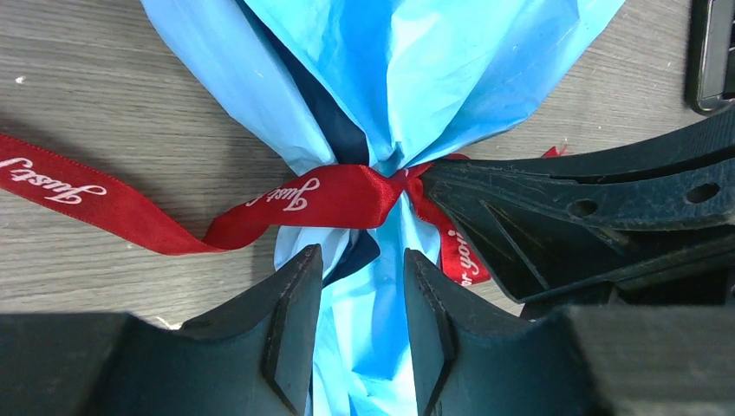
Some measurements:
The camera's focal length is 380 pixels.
**Question:** How far forward until the jaws are level with the blue paper at [437, 71], in millimeters? Answer in a sentence.
**Answer:** Projected onto the approach axis, the distance from the fingertips to the blue paper at [437, 71] comes to 41 millimeters.

**Question:** Whether the red ribbon at [42, 177] is to the gripper's right. (yes/no)
**Answer:** No.

**Question:** How far does the blue paper at [437, 71] sit to either side of the jaws, in millimeters? Answer in a sentence.
**Answer:** The side offset from the fingertips to the blue paper at [437, 71] works out to 28 millimeters right.

